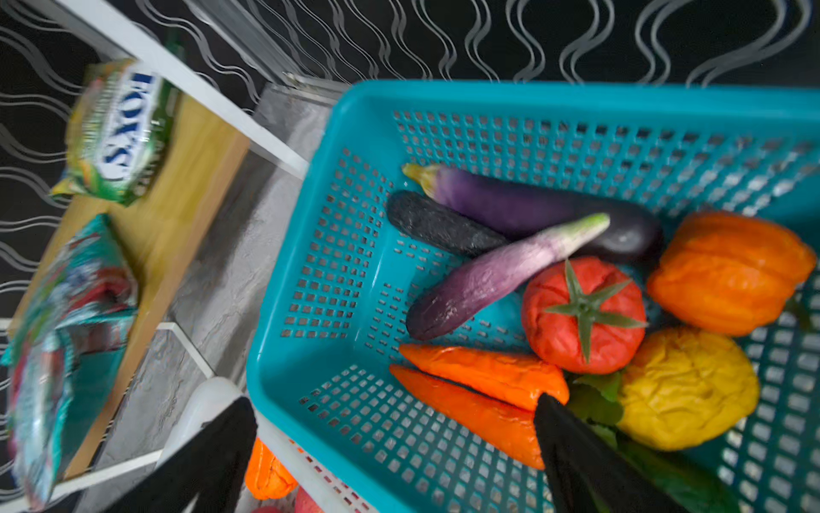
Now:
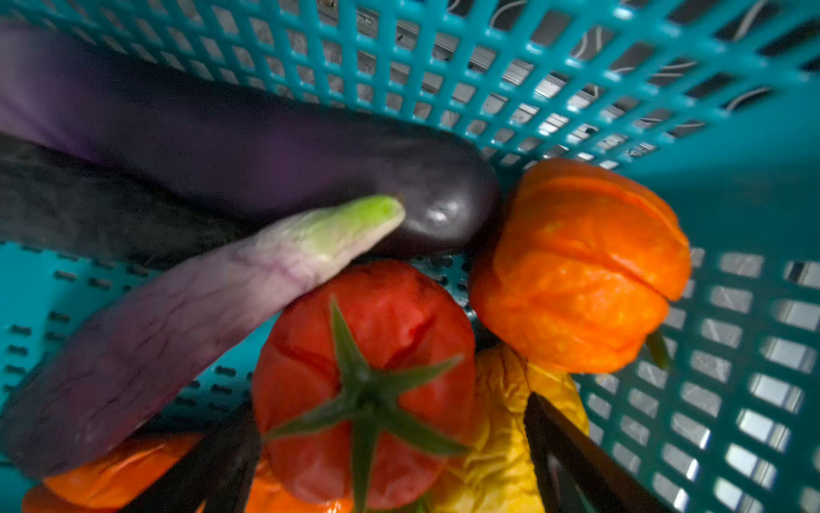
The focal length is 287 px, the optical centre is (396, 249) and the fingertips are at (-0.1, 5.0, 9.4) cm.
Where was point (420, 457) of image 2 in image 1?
[616, 336]
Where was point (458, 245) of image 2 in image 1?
[634, 254]
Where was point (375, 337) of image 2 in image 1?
[584, 279]
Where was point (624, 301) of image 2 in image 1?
[745, 275]
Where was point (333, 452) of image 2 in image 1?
[570, 327]
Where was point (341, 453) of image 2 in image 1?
[573, 329]
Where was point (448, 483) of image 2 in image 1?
[634, 374]
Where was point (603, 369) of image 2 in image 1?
[741, 318]
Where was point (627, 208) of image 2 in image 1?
[745, 228]
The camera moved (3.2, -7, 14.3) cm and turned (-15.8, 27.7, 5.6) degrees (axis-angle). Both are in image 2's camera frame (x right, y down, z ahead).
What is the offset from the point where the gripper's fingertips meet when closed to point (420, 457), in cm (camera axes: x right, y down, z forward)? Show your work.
Match in image 1: (616, 336)
Lens distortion: small
Corrected for the turn = (616, 336) rotated by (15.8, -27.7, -5.6) degrees = (444, 234)
Parallax in y = 234 - 457 = -223 px
Pixels from centre = 234 - 249 = -15 px
Depth = (focal length * move down - pixels from centre * move ahead) / parallax = (287 * (-7) - (-15) * 14.3) / (-223) = (-2009 - (-214.5)) / (-223) = -1794.5 / (-223) = 8.0 cm
Right of the camera ≈ 0.7 cm
Down from the camera ≈ 5.5 cm
Offset = (right, down, depth) - fingertips = (0.7, 5.5, 8.0) - (-0.1, 5.0, 9.4) = (0.8, 0.5, -1.4) cm
Is that point where the fingertips would close? yes
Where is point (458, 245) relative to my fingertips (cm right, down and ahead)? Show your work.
Match in image 1: (634, 254)
Lens distortion: small
Corrected for the turn = (634, 254) rotated by (15.8, -27.7, -5.6) degrees = (457, 166)
Parallax in y = 166 - 245 = -79 px
Pixels from centre = 166 - 249 = -83 px
Depth = (focal length * move down - pixels from centre * move ahead) / parallax = (287 * (-7) - (-83) * 14.3) / (-79) = (-2009 - (-1186.9)) / (-79) = -822.1 / (-79) = 10.4 cm
Right of the camera = (x - centre x) * depth / focal length = (458 - 396) * 10.4 / 287 = 2.2 cm
Down from the camera = (y - centre y) * depth / focal length = (245 - 249) * 10.4 / 287 = -0.1 cm
Offset = (right, down, depth) - fingertips = (2.2, -0.1, 10.4) - (-0.1, 5.0, 9.4) = (2.3, -5.1, 1.0) cm
Is that point where the fingertips would close? no
